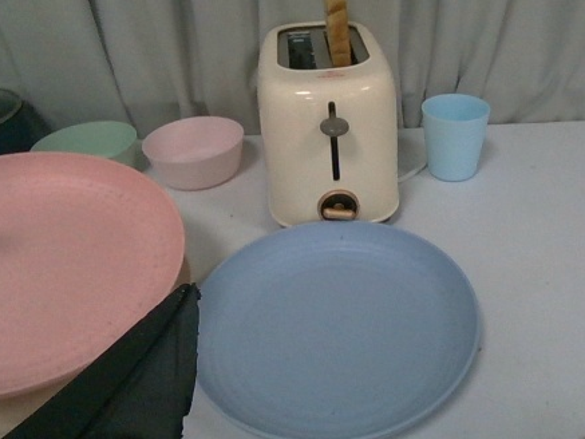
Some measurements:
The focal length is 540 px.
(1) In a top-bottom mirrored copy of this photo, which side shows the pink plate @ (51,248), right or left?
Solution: Left.
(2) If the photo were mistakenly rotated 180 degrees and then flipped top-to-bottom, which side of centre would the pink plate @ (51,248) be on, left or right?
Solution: Right.
